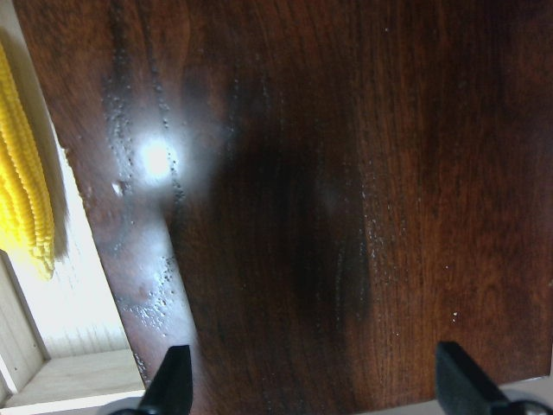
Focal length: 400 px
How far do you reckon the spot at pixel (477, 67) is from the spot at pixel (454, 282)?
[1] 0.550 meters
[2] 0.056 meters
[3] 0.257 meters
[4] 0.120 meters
4
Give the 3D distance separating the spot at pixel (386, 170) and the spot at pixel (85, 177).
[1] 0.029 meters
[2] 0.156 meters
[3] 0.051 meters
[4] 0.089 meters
2
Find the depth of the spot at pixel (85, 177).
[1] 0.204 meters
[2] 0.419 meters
1
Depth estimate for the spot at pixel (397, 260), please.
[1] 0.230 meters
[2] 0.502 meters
1
